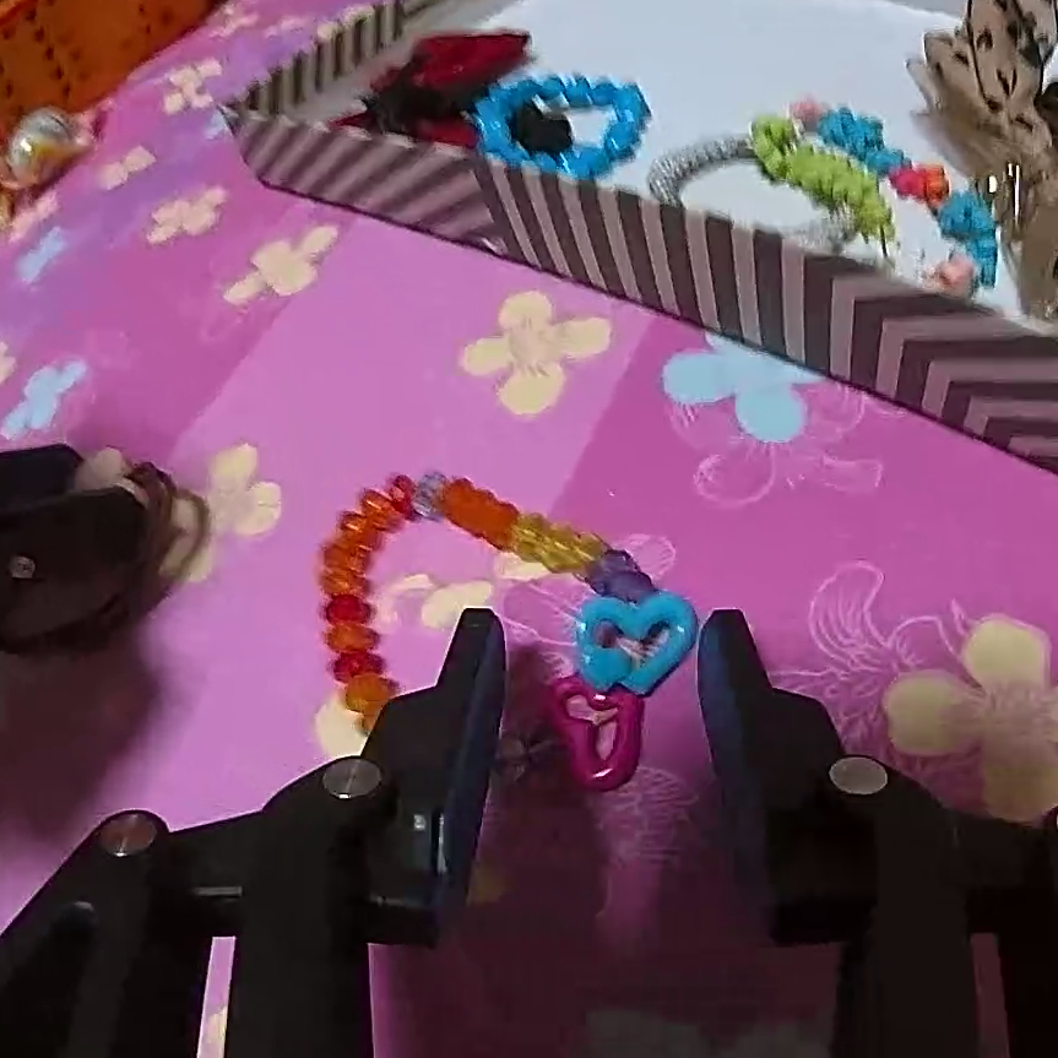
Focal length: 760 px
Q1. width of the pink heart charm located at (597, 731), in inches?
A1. Maybe 0.6 in.

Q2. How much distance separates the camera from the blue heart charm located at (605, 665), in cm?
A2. Approximately 13.0 cm.

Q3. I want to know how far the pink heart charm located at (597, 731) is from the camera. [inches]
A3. About 4.9 in from the camera.

